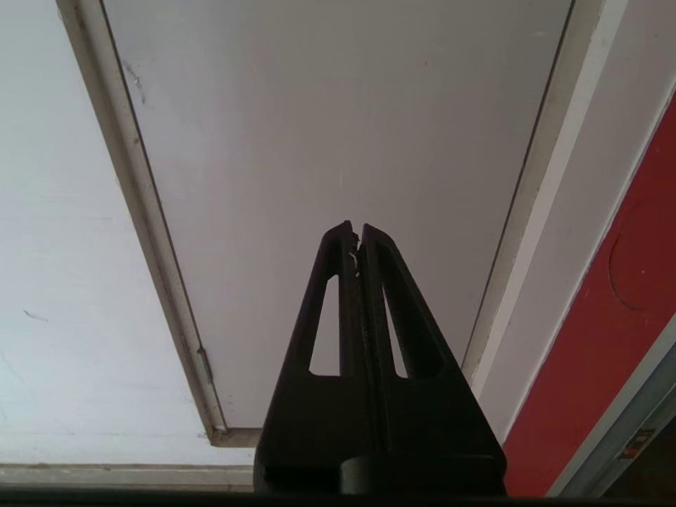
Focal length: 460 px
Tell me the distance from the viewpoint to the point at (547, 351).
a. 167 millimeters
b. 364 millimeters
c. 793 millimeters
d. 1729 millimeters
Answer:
c
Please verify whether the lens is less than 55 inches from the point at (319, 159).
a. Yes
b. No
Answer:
a
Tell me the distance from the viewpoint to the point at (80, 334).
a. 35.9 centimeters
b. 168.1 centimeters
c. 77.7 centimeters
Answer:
c
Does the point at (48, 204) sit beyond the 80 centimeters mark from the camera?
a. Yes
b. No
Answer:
b
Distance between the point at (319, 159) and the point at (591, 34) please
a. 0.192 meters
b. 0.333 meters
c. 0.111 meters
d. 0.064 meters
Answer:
b
